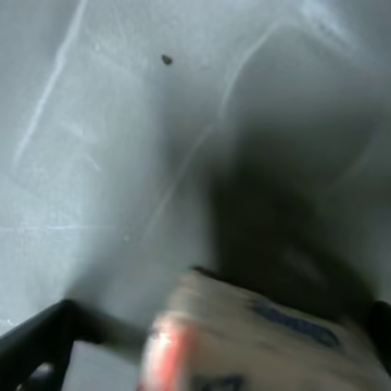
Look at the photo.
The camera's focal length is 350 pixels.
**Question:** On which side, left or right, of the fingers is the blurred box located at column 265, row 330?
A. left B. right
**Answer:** B

